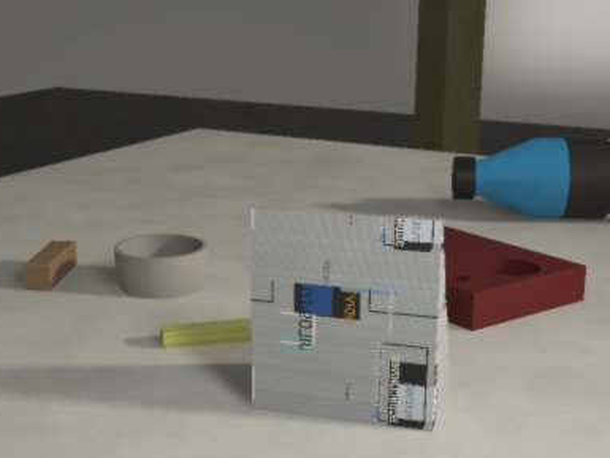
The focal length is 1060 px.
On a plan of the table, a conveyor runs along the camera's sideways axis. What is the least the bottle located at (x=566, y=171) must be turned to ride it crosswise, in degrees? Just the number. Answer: 89
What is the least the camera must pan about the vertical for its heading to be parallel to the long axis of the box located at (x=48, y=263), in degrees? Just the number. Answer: 4
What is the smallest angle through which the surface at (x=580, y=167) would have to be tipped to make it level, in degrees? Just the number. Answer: 62
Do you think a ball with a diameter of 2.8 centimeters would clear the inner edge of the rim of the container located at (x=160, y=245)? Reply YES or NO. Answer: YES
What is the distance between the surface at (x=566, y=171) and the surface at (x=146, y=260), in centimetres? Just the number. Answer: 30.9
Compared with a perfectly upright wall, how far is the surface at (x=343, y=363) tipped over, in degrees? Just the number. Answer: 0
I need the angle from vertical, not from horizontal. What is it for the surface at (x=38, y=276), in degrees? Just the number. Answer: 0
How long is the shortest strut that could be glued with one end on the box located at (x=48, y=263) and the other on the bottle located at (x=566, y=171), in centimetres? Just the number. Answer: 26.9
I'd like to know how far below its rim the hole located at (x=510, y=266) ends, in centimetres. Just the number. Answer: 0.7
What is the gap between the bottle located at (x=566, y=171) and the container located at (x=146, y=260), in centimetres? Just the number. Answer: 21.4
